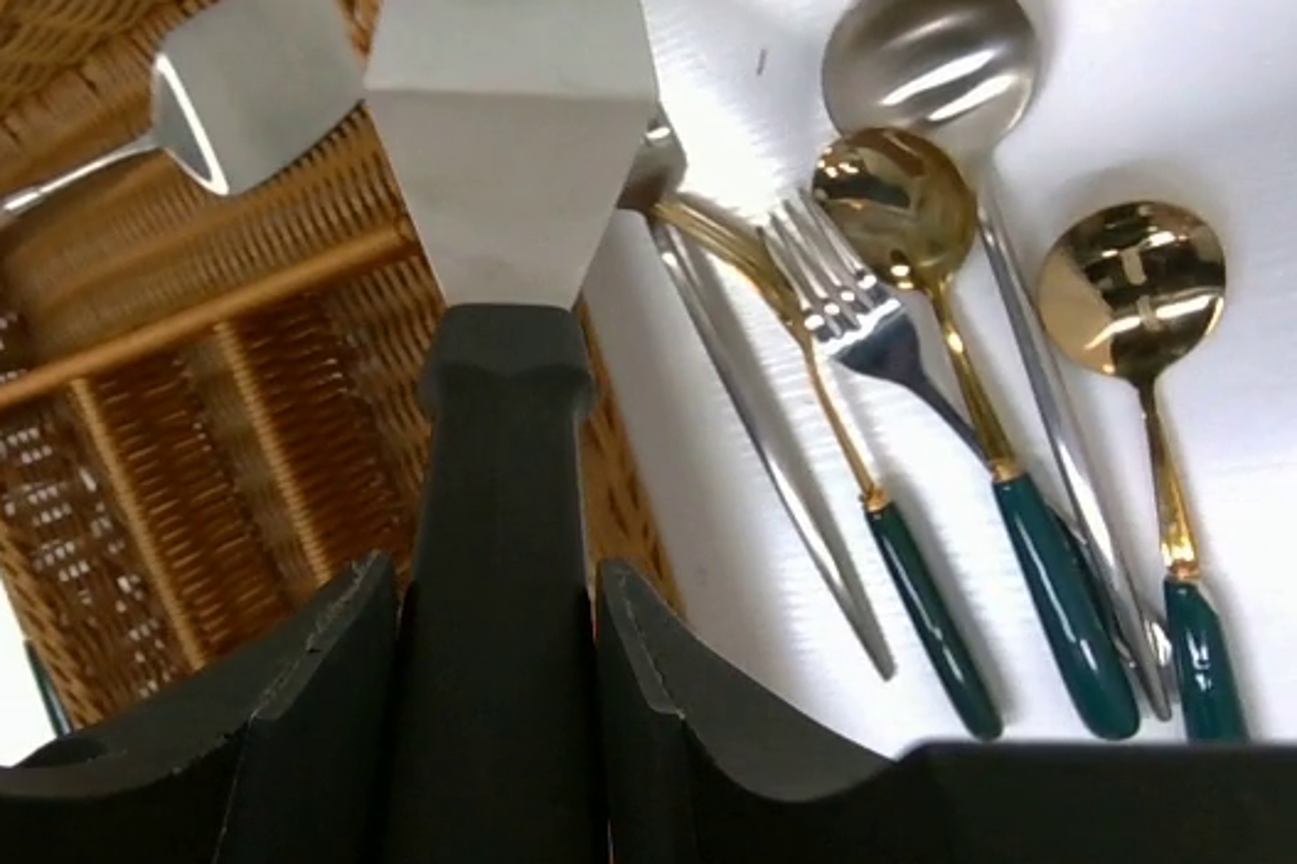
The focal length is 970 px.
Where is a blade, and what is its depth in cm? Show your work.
Pixel: (259, 75)
Edges: (216, 4), (294, 160)
Size in the image = √((294 − 216)² + (160 − 4)²) = 174 px
Real size ≈ 5.8 cm
Depth = focal length × real size ÷ size in the image = 970 × 5.8 ÷ 174 = 32.3 cm
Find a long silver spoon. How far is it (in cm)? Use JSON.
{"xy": [933, 55], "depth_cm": 22.8}
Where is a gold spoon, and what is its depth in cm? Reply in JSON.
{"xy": [1130, 296], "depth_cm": 22.7}
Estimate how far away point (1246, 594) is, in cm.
25.3
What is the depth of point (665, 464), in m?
0.322
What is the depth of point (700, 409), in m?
0.309
